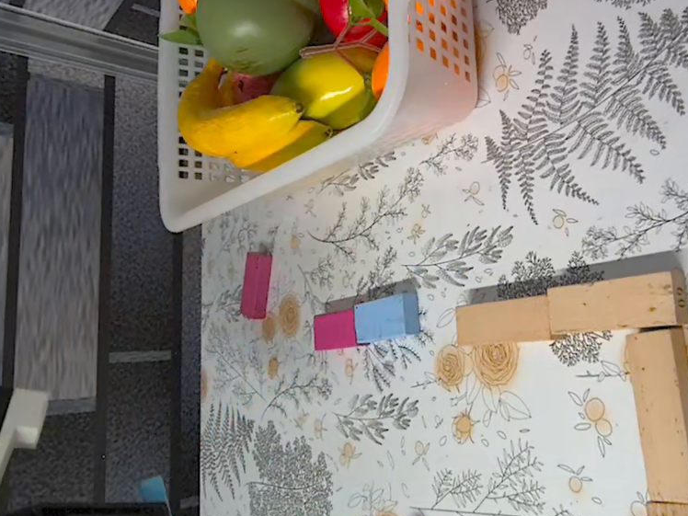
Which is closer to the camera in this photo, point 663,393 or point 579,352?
point 663,393

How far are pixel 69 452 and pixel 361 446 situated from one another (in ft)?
1.321

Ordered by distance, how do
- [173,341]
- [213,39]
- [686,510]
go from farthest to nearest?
[173,341], [213,39], [686,510]

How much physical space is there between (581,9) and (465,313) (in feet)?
0.613

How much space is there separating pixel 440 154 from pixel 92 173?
514 millimetres

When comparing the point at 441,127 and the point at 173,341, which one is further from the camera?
the point at 173,341

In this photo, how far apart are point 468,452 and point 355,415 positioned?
0.127m

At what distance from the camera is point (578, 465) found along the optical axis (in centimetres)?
33.5

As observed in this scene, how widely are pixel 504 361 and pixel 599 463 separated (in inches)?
3.22

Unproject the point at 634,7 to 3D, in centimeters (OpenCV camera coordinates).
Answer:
(16.0, -12.8, 31.9)

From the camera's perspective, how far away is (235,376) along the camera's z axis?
2.262ft

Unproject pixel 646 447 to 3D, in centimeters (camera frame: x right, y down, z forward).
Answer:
(14.9, 8.7, 28.9)

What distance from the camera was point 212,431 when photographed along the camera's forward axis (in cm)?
73.0

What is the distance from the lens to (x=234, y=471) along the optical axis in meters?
0.681

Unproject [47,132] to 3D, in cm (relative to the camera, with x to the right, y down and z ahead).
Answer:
(-34.2, -13.8, 77.5)

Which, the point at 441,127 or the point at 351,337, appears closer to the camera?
the point at 441,127

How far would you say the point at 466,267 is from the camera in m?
0.413

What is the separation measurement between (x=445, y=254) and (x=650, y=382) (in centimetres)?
17.4

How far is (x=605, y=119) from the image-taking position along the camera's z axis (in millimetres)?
331

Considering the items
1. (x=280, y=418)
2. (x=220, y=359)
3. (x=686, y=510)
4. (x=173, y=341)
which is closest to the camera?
(x=686, y=510)

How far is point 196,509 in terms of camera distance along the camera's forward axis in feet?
2.639

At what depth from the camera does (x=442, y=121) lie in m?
0.405

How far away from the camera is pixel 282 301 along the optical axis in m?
0.615
